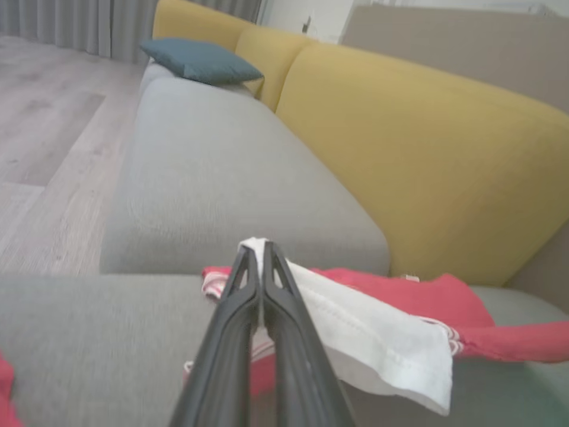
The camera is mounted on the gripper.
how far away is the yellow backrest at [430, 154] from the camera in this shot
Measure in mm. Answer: 648 millimetres
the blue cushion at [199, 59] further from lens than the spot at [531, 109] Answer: Yes
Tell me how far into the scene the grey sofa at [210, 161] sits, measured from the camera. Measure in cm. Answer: 60.9 centimetres
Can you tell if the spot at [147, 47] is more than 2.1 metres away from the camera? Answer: No
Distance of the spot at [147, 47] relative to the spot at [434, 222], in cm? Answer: 151.2 centimetres
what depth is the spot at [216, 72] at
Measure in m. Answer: 1.377 metres
